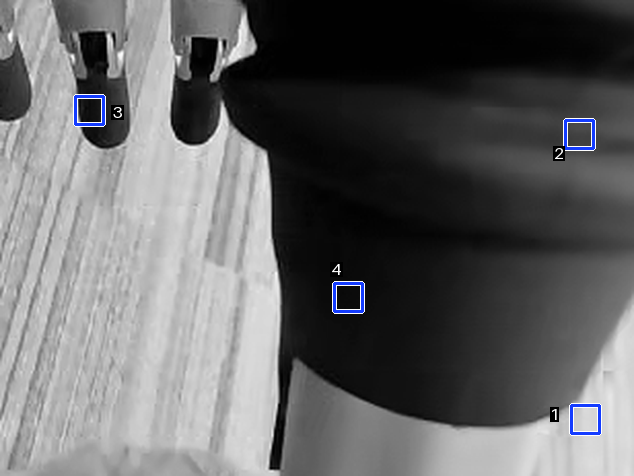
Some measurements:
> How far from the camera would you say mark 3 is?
177mm
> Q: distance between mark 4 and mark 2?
26mm
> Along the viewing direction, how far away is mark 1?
892mm
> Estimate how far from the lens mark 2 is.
59mm
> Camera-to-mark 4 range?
67mm
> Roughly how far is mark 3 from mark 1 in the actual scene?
871mm
